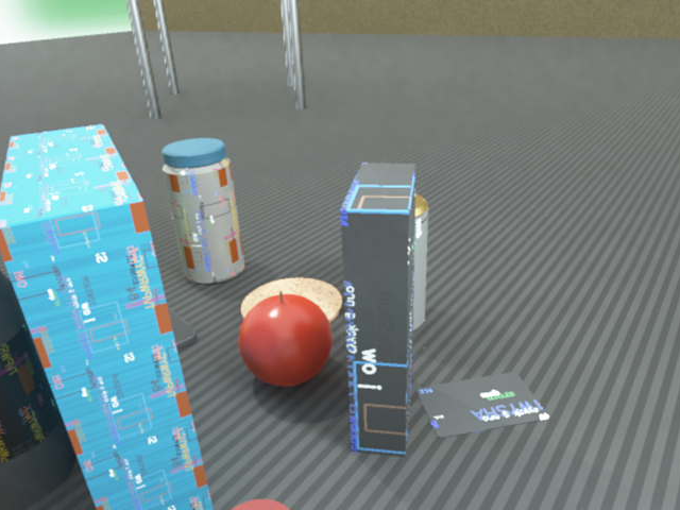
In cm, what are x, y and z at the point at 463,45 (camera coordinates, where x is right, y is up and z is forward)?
(62.6, 106.0, 267.4)

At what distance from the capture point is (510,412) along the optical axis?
39.3 cm

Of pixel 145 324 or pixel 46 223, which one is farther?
pixel 145 324

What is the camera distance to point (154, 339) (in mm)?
255

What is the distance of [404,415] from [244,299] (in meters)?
0.256

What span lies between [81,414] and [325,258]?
40.1 centimetres

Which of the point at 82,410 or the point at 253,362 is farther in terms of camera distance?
the point at 253,362

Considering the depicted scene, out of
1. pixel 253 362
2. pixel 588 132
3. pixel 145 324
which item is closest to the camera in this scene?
pixel 145 324

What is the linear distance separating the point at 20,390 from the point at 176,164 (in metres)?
0.269

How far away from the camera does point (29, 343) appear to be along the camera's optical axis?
1.066 ft

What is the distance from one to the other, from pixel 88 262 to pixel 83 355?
0.046 meters

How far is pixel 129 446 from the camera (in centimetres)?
27.1

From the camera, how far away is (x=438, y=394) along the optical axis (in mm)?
414

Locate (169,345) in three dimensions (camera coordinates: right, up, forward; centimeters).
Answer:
(-8.3, -4.4, 26.0)

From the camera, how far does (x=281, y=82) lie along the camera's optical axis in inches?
72.80

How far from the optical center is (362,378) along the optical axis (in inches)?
13.25

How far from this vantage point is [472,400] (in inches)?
16.04
